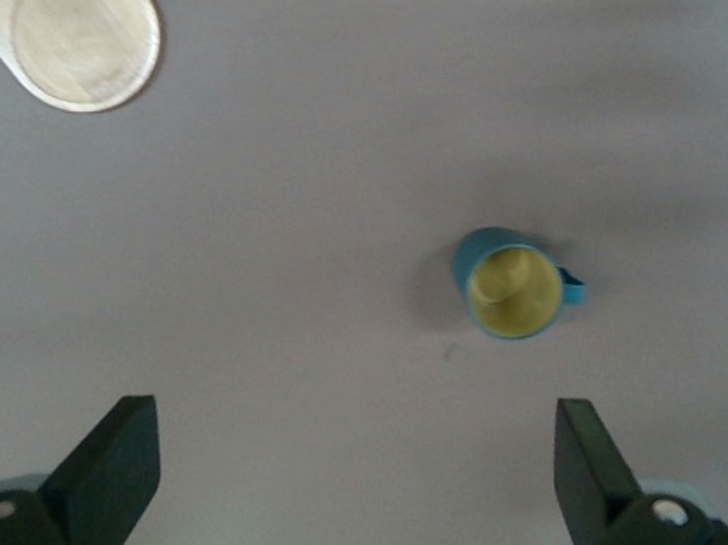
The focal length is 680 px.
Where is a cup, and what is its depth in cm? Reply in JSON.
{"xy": [516, 291], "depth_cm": 62.2}
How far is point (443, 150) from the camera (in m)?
0.64
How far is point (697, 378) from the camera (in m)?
0.68
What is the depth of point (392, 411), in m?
0.66
